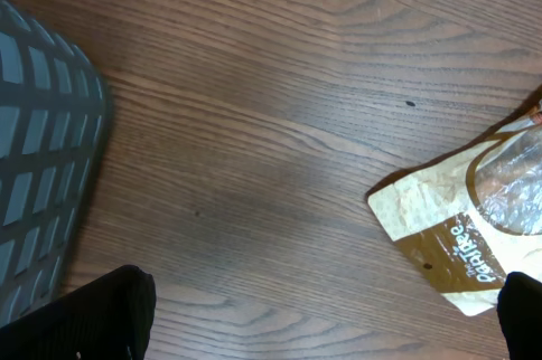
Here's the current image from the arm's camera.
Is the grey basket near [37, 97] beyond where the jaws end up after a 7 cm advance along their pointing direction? Yes
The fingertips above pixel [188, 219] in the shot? No
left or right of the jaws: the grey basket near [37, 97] left
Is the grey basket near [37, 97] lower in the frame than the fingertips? No
